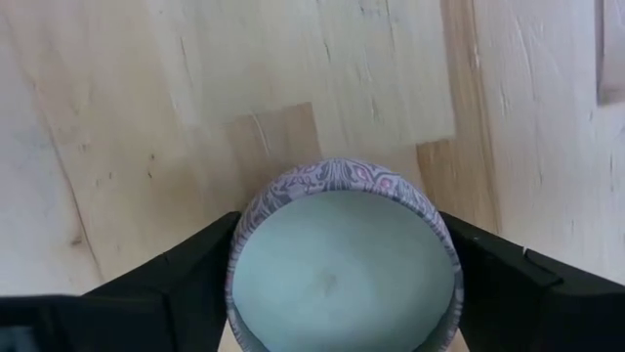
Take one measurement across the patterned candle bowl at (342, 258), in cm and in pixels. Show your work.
True size ≈ 5.7 cm
Edges: (229, 255), (457, 255)
Size in pixels = 457 - 229 = 228 px
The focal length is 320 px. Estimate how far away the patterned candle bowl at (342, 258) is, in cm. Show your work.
Distance from the camera = focal length × true size / size in pixels = 320 × 5.7 / 228 = 8.0 cm
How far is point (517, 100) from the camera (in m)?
0.101
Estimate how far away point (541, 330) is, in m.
0.060
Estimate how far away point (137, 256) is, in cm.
11.8
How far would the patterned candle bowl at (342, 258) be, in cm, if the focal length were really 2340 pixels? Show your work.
Distance from the camera = focal length × true size / size in pixels = 2340 × 5.7 / 228 = 58.5 cm
